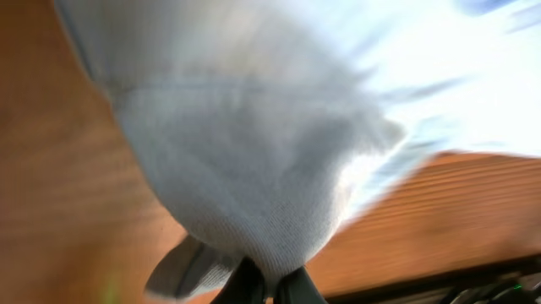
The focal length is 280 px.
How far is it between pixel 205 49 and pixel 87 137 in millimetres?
70

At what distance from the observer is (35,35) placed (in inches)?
4.07

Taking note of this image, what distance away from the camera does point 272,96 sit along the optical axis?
0.154 m

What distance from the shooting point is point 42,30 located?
0.103m

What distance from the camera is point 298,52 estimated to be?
0.146 m

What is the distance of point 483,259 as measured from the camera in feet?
1.243

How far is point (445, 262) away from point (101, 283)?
0.374m

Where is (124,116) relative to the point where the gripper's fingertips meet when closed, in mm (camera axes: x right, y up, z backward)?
(-69, 51, -35)

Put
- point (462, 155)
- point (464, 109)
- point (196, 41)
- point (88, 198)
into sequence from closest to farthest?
point (196, 41) → point (88, 198) → point (464, 109) → point (462, 155)

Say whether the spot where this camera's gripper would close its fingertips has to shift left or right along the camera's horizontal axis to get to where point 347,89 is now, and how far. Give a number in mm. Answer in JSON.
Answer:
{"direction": "right", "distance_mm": 47}

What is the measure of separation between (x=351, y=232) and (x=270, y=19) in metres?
0.189

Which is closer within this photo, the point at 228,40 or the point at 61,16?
the point at 61,16

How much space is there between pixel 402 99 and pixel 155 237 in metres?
0.186

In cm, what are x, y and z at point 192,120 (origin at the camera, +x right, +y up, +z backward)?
(-4.0, 1.6, -13.9)

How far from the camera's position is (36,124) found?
120 millimetres

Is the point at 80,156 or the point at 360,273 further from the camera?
the point at 360,273

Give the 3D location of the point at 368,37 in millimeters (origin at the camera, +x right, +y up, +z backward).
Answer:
(54, 64, -152)

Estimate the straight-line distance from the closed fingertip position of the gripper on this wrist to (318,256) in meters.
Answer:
0.169

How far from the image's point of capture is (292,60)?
14.7 cm

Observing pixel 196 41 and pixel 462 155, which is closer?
pixel 196 41

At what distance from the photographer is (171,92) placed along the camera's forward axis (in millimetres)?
133

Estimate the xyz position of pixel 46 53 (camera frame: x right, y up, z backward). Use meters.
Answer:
(-0.089, 0.039, -0.107)

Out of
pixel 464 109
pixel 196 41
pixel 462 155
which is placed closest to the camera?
pixel 196 41

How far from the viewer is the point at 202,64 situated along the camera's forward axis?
132mm

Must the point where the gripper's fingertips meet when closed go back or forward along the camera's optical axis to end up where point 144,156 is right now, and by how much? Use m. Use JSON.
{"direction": "forward", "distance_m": 0.042}

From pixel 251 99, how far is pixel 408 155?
13.5cm
